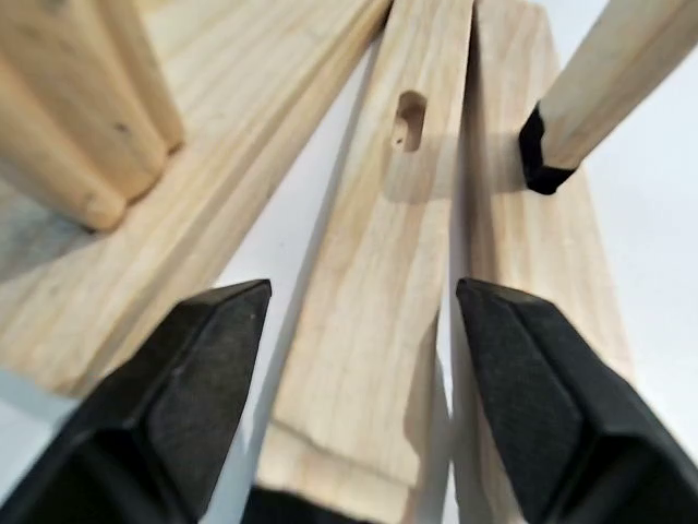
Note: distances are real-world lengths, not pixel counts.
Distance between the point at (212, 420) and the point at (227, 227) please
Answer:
Approx. 2.8 in.
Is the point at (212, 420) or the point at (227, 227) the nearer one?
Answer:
The point at (212, 420).
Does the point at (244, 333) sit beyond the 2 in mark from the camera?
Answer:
Yes.
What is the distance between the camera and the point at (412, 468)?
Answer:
Approx. 3.0 in.
